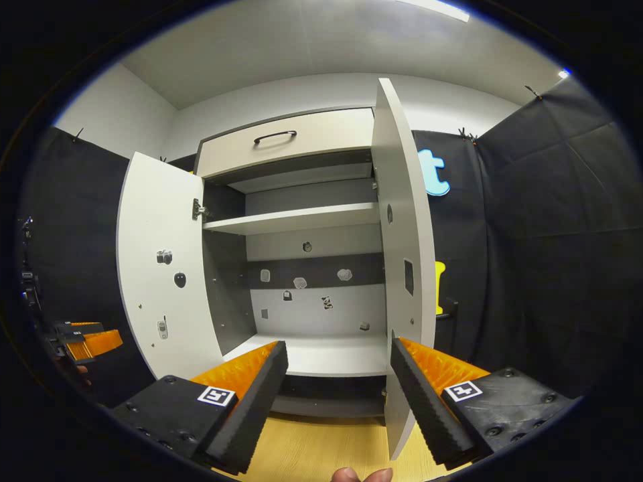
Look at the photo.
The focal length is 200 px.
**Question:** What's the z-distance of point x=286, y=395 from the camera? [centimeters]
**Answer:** It's 44.0 centimeters away.

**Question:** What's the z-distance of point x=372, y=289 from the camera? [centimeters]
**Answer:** It's 55.6 centimeters away.

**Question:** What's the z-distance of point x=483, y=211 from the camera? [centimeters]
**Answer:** It's 52.5 centimeters away.

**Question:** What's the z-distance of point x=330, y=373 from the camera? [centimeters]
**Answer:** It's 37.3 centimeters away.

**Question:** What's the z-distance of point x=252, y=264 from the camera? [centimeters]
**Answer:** It's 62.5 centimeters away.

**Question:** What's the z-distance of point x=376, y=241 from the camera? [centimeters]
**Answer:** It's 54.9 centimeters away.

